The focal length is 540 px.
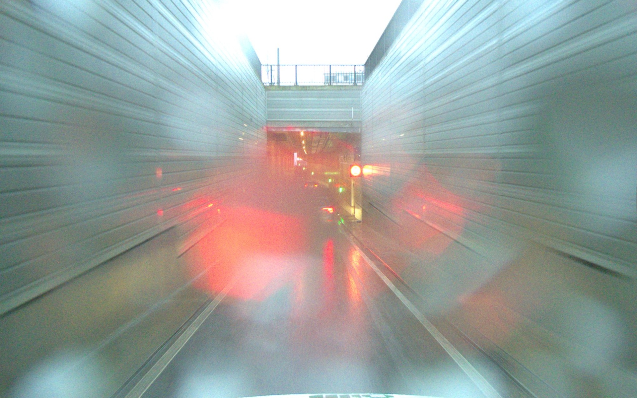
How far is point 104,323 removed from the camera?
5.45 m

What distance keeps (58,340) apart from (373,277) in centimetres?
677

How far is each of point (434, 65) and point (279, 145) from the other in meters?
26.5

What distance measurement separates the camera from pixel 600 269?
17.0 ft

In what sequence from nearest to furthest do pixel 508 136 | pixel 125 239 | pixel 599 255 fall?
pixel 599 255 → pixel 125 239 → pixel 508 136

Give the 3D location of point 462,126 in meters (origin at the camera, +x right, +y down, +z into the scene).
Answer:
(2.45, -1.18, 9.48)

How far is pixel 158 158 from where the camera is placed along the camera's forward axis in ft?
24.2

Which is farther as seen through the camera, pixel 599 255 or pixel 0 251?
pixel 599 255

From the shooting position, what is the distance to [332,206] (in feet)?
70.2

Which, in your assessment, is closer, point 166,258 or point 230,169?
point 166,258

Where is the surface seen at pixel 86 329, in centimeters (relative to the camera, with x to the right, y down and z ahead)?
(-215, 115, 484)

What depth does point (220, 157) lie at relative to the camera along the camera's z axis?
12.7m

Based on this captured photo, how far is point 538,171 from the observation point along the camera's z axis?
6.45 m

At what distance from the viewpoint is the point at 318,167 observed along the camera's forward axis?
2119cm

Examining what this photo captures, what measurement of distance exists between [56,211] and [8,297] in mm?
942

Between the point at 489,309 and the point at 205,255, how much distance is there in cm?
578

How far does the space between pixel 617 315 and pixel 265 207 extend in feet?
70.0

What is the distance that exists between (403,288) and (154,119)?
5.05 m

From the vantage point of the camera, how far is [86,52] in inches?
197

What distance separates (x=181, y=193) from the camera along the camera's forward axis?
869 cm

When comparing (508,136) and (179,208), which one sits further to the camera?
(179,208)

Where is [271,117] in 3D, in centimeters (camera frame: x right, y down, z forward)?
(-264, -378, 2731)

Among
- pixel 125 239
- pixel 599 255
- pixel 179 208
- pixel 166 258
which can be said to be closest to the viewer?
pixel 599 255
